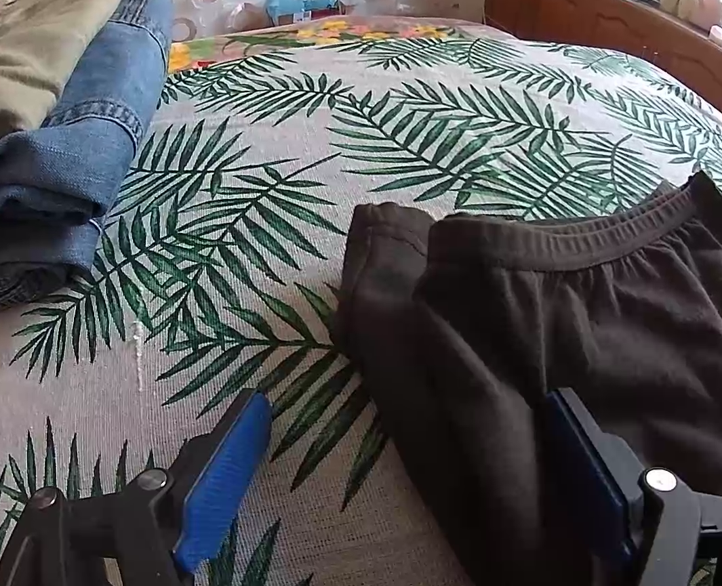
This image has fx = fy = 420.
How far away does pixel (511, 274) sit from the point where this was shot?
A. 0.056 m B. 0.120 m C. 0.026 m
B
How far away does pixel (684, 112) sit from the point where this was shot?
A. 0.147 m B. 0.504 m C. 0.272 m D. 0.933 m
C
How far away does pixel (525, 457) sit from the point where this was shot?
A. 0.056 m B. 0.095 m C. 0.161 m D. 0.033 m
B
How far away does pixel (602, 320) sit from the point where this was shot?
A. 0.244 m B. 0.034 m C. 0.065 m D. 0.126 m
D
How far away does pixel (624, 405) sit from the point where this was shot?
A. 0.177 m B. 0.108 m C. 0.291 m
B
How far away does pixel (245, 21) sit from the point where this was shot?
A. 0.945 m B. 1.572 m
B
